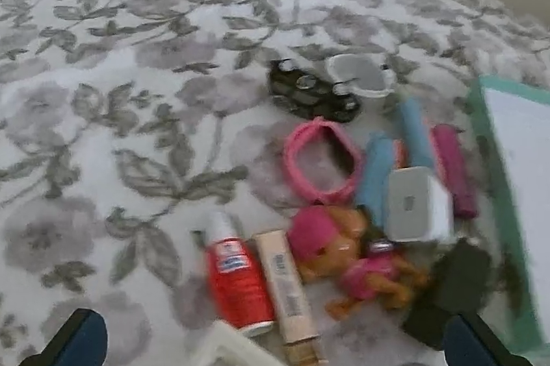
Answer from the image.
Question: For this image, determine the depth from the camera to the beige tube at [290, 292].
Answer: Approximately 7.9 inches

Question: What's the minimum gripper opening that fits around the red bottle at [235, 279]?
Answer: Approximately 1.2 inches

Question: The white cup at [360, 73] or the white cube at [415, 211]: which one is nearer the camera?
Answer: The white cube

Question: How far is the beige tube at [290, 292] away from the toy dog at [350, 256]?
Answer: Approximately 1.5 inches

